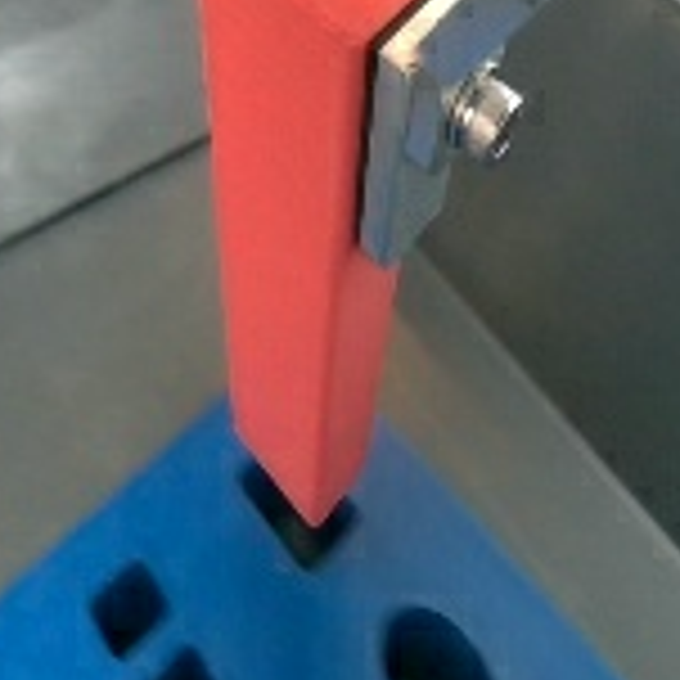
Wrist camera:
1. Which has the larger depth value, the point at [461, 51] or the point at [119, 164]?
The point at [119, 164].
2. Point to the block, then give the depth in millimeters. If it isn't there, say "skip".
[294, 218], 143 millimeters
